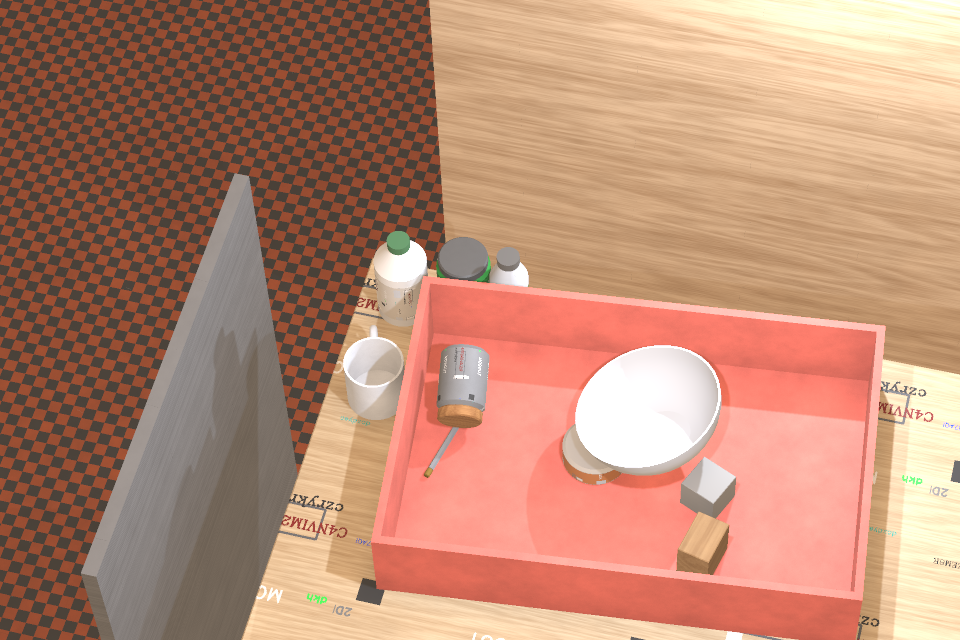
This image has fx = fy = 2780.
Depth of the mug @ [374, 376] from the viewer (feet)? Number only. 12.1
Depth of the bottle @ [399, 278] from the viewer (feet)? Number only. 11.9
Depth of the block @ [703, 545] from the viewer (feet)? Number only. 11.3
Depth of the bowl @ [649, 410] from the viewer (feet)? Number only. 11.8
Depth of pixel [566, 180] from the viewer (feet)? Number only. 13.6
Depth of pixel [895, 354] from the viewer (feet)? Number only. 14.1
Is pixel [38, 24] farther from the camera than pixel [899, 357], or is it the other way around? pixel [38, 24]
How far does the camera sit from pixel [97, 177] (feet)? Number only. 16.0
